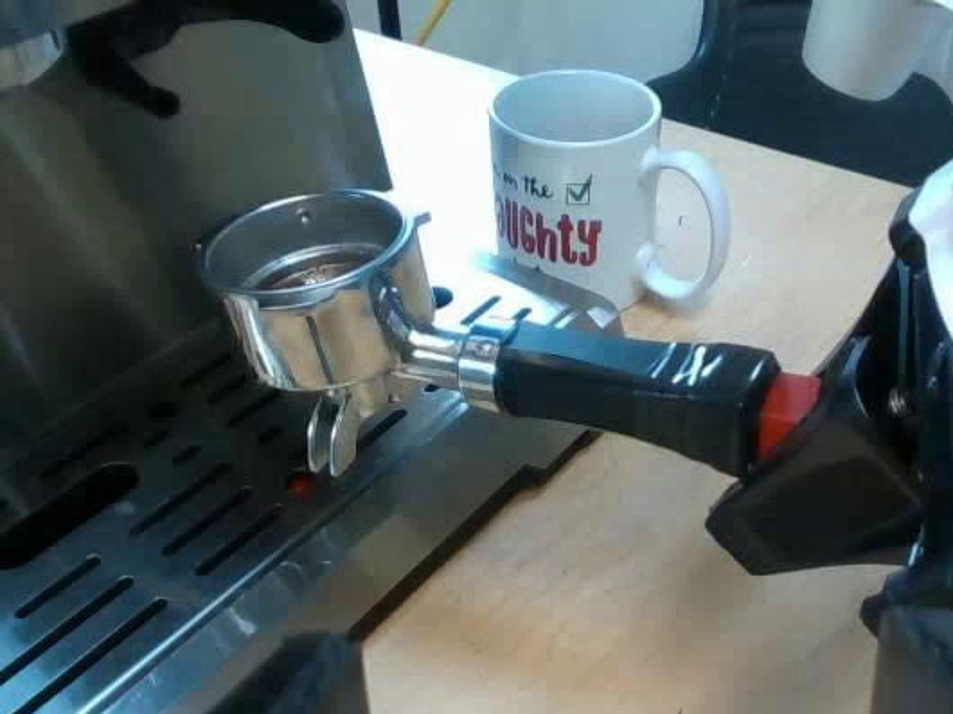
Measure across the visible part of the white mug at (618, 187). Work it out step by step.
Real size ≈ 10.8 cm
Endpoints: (494, 196), (720, 180)
Size in pixels = √((720 - 494)² + (196 - 180)²) = 227 px
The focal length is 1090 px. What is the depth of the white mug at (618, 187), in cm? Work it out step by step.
Distance from the camera = focal length × real size / size in pixels = 1090 × 10.8 / 227 = 51.9 cm
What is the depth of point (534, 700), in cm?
37.4
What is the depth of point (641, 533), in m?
0.433
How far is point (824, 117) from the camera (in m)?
1.309
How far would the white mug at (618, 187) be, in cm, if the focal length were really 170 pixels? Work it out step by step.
Distance from the camera = focal length × real size / size in pixels = 170 × 10.8 / 227 = 8.1 cm
